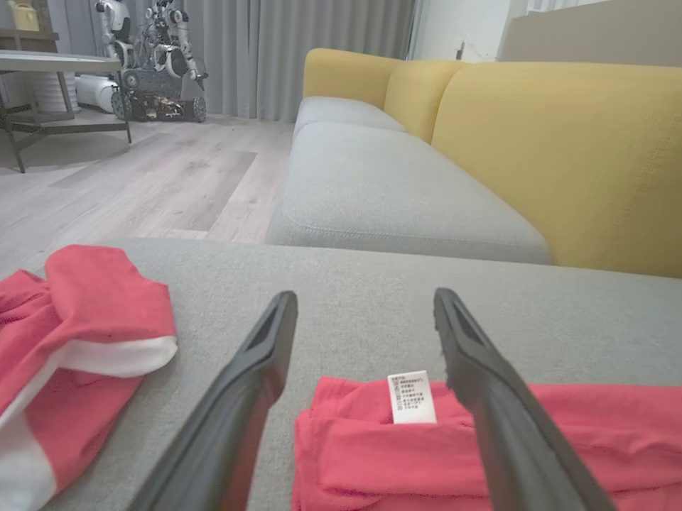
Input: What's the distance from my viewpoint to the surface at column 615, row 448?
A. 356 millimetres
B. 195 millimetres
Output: B
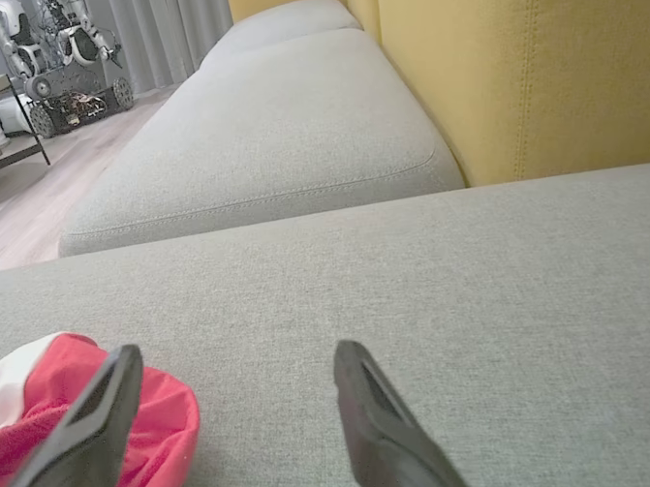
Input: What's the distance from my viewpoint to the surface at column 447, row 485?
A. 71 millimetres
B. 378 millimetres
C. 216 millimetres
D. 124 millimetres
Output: A
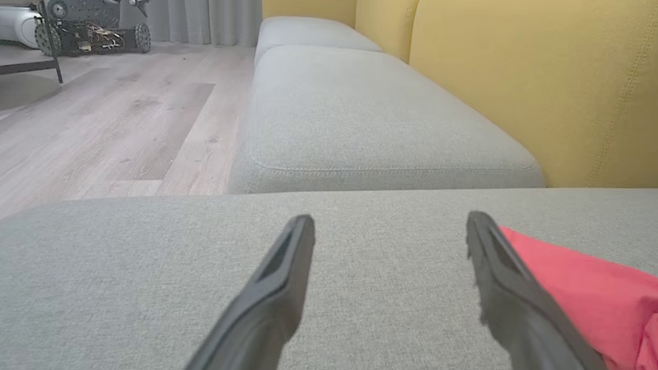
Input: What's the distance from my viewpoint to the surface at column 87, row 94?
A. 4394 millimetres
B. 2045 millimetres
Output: B
